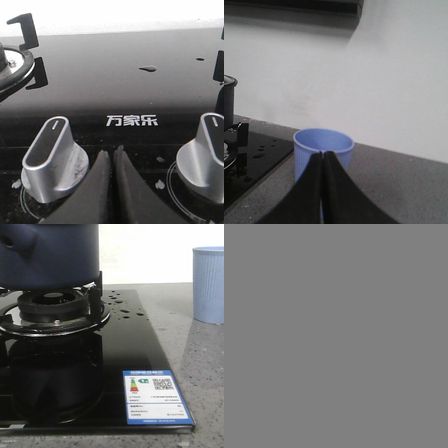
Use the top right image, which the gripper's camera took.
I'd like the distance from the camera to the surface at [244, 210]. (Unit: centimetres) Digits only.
30.6
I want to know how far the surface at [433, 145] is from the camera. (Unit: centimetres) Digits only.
55.2
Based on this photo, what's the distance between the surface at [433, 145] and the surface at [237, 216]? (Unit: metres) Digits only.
0.439
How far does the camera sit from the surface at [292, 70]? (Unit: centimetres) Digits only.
59.2
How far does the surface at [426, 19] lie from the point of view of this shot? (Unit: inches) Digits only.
19.5
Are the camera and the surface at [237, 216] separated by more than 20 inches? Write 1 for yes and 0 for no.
0
